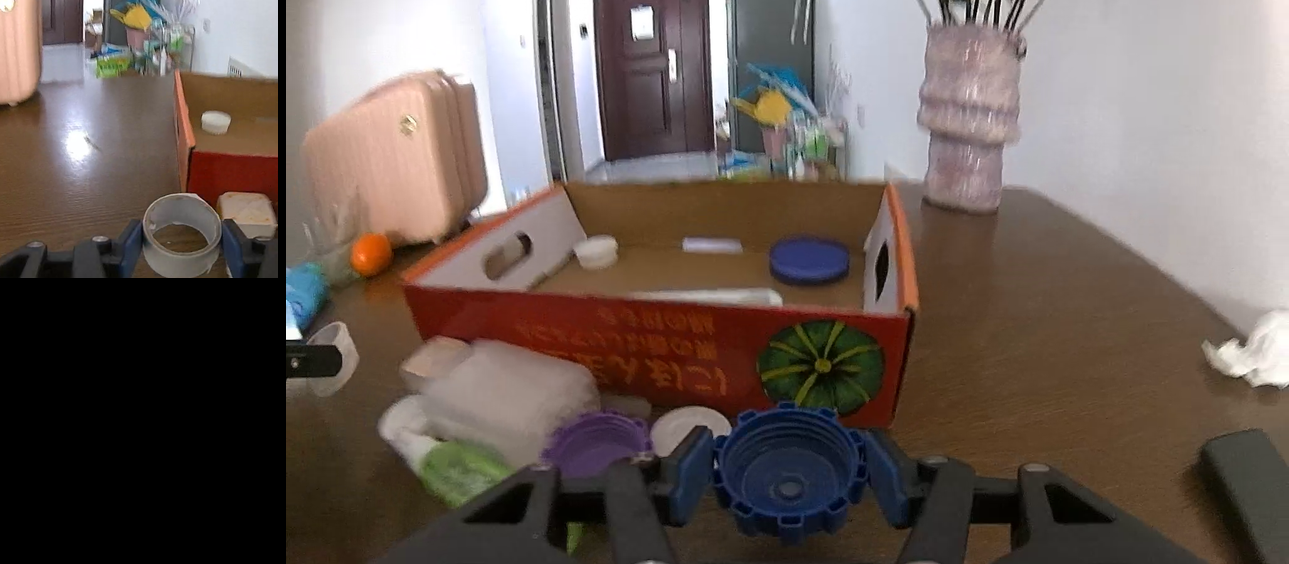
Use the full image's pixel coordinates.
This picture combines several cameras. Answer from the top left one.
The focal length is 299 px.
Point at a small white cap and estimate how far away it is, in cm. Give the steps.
Pixel: (216, 122)
Edge pixels: (201, 123), (230, 123)
Span in the image = 230 - 201 = 29 px
Actual span ≈ 4.1 cm
Depth = focal length × actual span / span in the image = 299 × 4.1 / 29 = 42.3 cm
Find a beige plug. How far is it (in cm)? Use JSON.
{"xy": [248, 215], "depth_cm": 23.3}
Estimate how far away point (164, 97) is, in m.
0.53
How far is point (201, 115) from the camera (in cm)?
42.7
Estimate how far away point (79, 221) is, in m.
0.25
